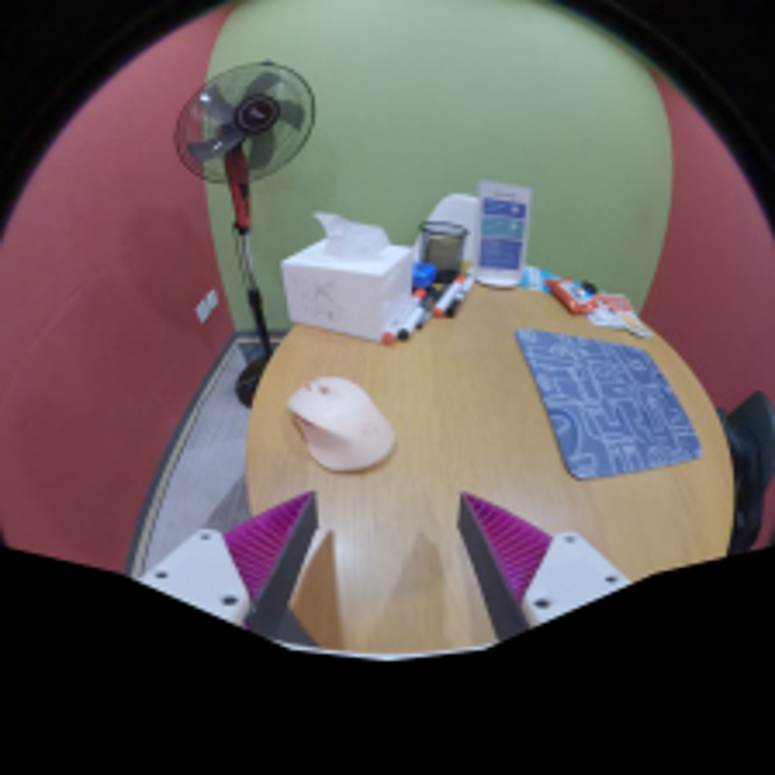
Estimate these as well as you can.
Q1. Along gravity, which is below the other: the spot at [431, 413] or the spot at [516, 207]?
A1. spot at [431, 413]

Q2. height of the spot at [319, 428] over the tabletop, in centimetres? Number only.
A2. 3.8

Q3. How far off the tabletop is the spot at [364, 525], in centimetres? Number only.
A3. 0.0

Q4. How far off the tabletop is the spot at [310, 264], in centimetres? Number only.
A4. 9.4

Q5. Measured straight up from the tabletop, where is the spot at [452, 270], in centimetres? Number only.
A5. 2.7

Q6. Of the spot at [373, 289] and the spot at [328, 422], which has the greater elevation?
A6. spot at [373, 289]

